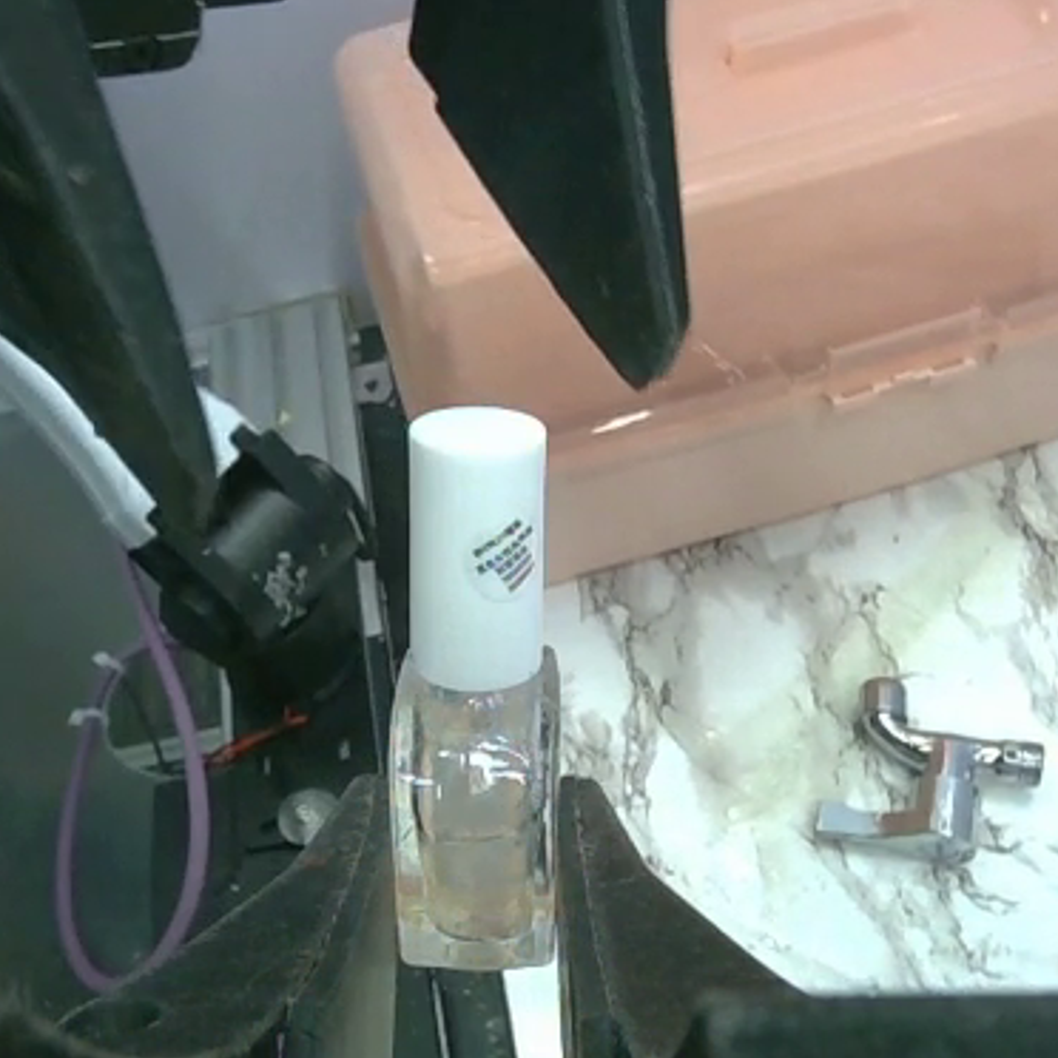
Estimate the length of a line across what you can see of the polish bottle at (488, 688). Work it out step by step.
True size ≈ 1.9 cm
Endpoints: (396, 688), (556, 688)
Size in the image = 556 − 396 = 160 px
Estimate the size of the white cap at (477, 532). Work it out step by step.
True size ≈ 3.2 cm
Endpoints: (477, 408), (477, 689)
Size in the image = 689 − 408 = 281 px
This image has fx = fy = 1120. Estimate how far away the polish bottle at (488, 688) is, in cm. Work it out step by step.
Depth = focal length × true size / size in the image = 1120 × 1.9 / 160 = 13.3 cm
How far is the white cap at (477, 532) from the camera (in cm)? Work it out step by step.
Depth = focal length × true size / size in the image = 1120 × 3.2 / 281 = 12.8 cm
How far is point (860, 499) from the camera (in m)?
0.591
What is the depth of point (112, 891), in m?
0.523
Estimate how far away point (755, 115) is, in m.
0.438
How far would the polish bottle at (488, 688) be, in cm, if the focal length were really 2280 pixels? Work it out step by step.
Depth = focal length × true size / size in the image = 2280 × 1.9 / 160 = 27.1 cm
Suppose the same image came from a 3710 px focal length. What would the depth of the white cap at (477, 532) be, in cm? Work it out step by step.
Depth = focal length × true size / size in the image = 3710 × 3.2 / 281 = 42.2 cm
